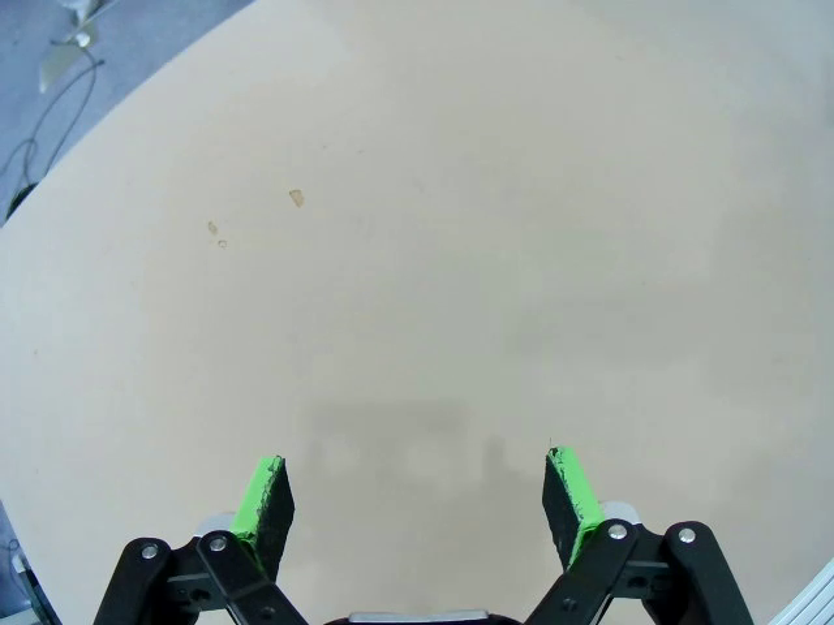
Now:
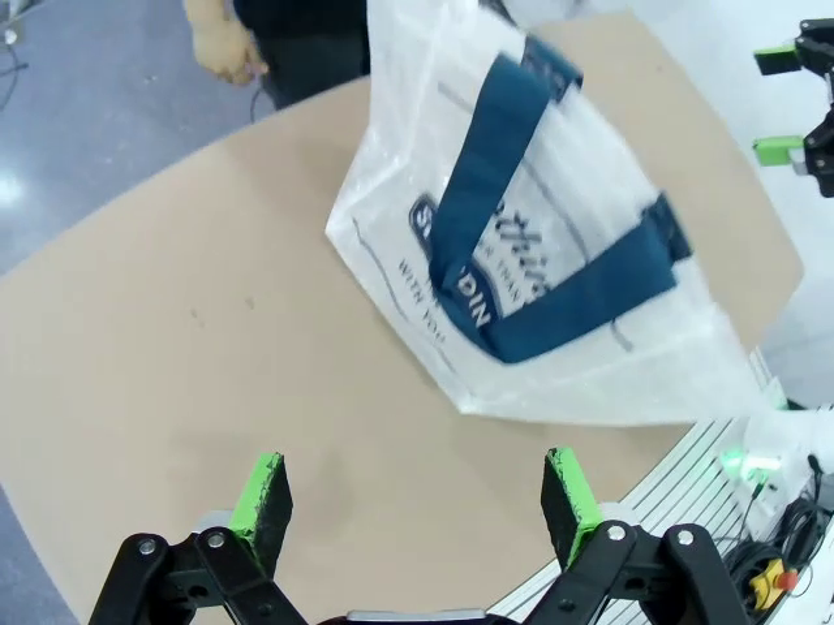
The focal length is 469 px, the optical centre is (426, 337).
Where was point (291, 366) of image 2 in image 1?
[363, 283]
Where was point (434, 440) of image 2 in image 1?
[632, 408]
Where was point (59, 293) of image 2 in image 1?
[47, 226]
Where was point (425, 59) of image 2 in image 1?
out of view
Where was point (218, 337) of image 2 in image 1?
[242, 248]
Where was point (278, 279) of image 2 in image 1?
[337, 143]
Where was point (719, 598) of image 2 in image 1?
on the gripper
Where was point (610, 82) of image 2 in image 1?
out of view
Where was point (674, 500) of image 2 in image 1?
out of view
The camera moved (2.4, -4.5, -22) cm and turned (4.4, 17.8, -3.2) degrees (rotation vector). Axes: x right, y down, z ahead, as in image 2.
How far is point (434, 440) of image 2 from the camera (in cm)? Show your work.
In image 1: (632, 408)
Lens distortion: too large to triangulate
Estimated depth ≈ 47.6 cm
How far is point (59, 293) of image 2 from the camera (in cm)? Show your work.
In image 1: (47, 226)
Lens distortion: too large to triangulate
Estimated depth ≈ 41.0 cm
